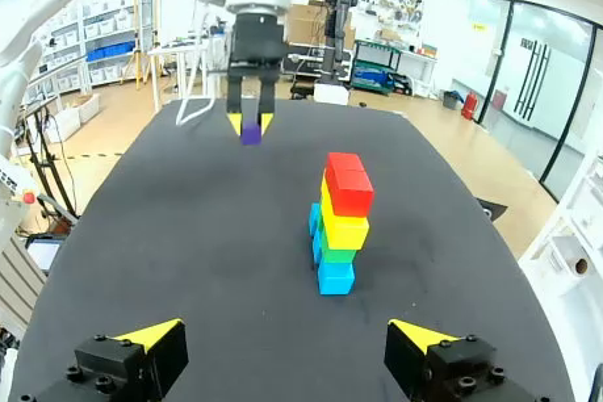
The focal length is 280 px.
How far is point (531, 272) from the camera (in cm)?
115.7
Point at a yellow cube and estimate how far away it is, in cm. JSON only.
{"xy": [344, 230], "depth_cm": 23.8}
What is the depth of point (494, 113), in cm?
354.9
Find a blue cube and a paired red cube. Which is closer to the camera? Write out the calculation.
Blue cube: at (335, 276), depth ≈ 26.9 cm
Paired red cube: at (347, 180), depth ≈ 23.3 cm
Comparison: 23.3 < 26.9
Closer to the camera: paired red cube
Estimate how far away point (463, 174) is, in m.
2.186
